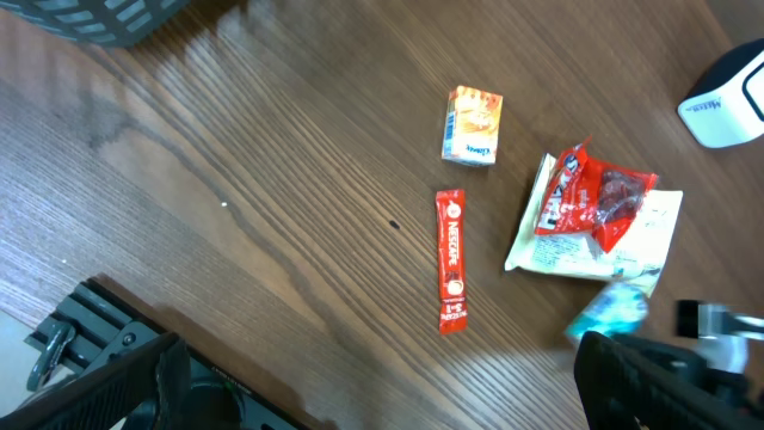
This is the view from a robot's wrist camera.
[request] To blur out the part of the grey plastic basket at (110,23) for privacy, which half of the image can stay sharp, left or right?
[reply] right
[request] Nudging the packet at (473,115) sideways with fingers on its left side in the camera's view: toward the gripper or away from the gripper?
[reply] away from the gripper
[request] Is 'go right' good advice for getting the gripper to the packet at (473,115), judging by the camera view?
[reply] yes
